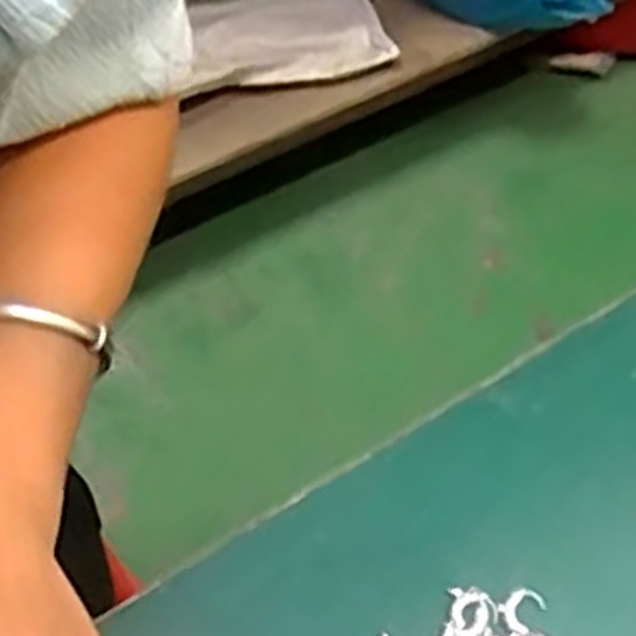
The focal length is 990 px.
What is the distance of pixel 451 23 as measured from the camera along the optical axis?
1215 mm

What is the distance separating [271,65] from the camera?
3.681ft

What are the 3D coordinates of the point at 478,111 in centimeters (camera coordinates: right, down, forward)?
(21.8, -27.9, 140.0)

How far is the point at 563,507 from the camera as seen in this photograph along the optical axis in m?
0.321

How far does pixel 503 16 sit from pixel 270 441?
55.7 centimetres

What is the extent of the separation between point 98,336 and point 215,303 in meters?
0.937

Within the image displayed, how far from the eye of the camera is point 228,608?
0.942 feet

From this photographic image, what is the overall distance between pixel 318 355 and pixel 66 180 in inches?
34.29

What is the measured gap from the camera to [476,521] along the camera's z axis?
31.4 centimetres

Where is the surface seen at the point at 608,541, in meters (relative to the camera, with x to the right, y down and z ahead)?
(0.093, 0.072, 0.315)

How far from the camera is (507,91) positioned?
1.435 metres

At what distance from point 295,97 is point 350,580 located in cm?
88.8

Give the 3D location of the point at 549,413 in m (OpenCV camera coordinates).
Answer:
(0.078, 0.033, 0.338)

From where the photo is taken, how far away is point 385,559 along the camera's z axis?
0.989 feet

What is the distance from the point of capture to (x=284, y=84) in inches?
44.30

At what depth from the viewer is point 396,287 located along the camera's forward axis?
1.257m
